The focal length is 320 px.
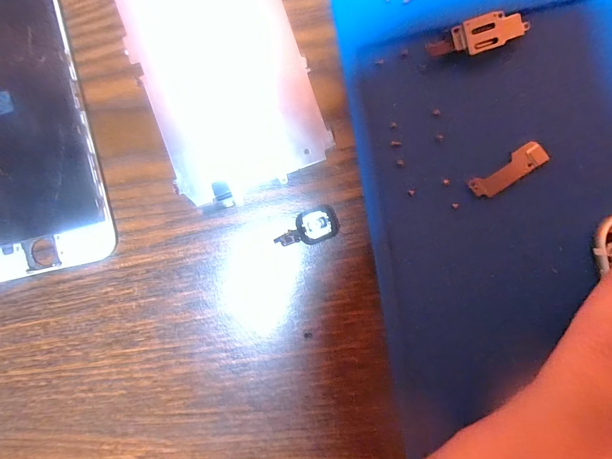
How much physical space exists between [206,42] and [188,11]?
0.046 ft

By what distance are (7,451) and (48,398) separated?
0.106 ft

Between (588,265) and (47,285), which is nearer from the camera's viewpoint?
(588,265)

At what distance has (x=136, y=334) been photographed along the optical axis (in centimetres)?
12.6

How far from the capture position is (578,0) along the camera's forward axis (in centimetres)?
10.3

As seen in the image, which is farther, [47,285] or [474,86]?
[47,285]

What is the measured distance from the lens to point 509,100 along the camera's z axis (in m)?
0.11

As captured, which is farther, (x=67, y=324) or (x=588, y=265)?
(x=67, y=324)

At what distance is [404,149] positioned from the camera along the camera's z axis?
0.364ft

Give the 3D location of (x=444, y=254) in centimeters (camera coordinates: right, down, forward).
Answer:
(4.9, 0.9, 11.3)

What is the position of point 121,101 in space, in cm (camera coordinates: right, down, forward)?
(-7.1, -4.9, 12.3)

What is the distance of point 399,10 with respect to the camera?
108 mm

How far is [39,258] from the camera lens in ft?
0.42

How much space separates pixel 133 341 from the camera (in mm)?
126

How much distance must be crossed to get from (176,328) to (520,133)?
143mm

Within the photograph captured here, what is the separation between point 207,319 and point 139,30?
11.4 cm

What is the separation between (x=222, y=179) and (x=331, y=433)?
0.345 feet

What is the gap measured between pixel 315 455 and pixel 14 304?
0.447 ft

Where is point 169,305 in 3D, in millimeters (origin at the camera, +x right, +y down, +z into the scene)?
(-53, 30, 124)

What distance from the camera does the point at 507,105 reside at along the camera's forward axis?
0.11m

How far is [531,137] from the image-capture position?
10.6 cm
